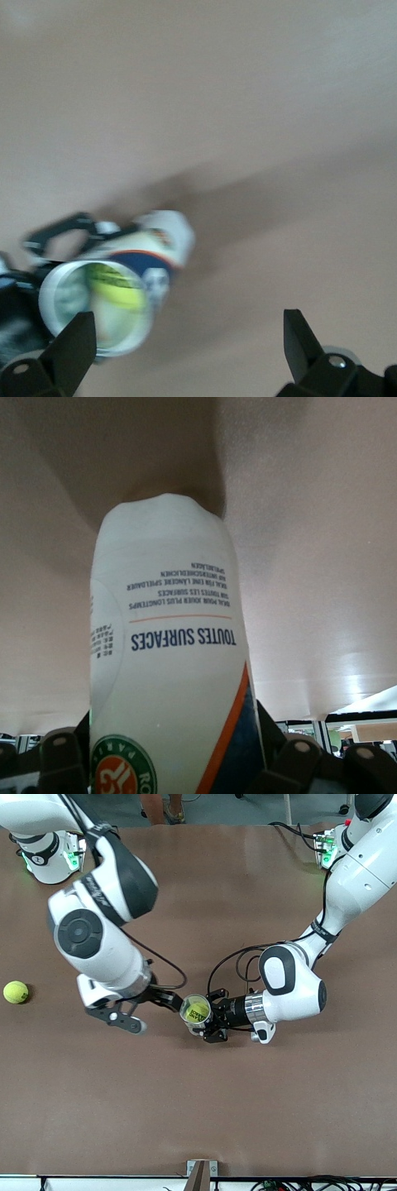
What's the sideways correction so the jaws line up with the ball near (117, 289)?
(A) left 6.4cm
(B) right 6.4cm
A

Quick check: fingertips to the ball near (117, 289), along the approach axis, how far?
(A) 5.7cm
(B) 9.3cm
B

